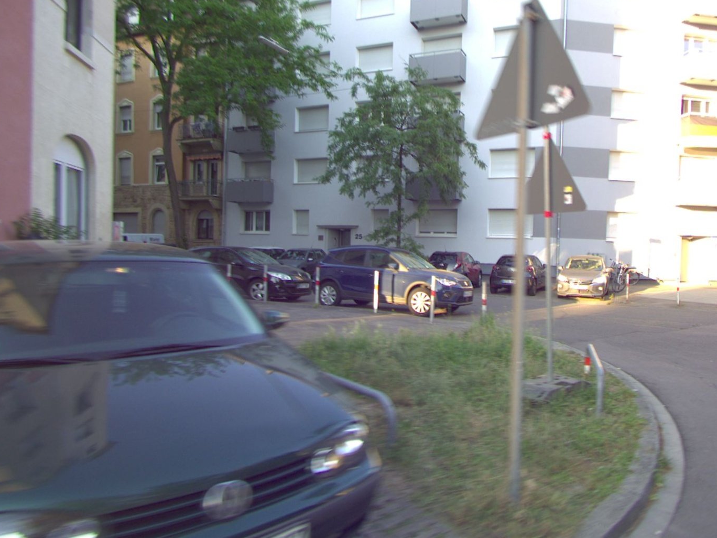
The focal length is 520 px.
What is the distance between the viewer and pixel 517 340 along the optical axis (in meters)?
7.15

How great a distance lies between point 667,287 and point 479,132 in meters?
21.8

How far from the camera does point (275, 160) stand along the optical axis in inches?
1196

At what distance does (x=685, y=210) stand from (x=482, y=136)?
25.4m

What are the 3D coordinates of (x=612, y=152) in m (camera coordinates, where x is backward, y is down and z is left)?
(-23.54, -5.29, -12.03)

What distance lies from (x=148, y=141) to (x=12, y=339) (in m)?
35.8

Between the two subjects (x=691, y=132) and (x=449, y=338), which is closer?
(x=449, y=338)

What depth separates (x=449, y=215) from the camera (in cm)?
2587

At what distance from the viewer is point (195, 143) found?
110ft

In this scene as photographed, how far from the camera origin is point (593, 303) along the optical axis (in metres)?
15.6

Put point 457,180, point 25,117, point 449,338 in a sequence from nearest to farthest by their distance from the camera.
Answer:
1. point 449,338
2. point 25,117
3. point 457,180

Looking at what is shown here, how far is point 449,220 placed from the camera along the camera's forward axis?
25900 millimetres

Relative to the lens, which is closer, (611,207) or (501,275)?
(501,275)

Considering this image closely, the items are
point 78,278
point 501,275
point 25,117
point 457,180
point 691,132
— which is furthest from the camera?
point 691,132

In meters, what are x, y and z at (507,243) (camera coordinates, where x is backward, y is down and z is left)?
(-24.22, -1.17, -7.12)

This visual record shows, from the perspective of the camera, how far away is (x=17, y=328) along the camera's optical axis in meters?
2.73

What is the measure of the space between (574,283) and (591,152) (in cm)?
889

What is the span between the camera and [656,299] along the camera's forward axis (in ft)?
54.6

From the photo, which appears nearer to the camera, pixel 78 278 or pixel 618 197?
pixel 78 278

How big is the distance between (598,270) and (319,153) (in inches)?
663

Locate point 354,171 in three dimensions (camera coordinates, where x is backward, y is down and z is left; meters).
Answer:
(-23.68, -4.28, 0.12)

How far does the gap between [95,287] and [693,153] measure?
27.9m

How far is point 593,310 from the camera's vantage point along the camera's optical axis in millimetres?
13497
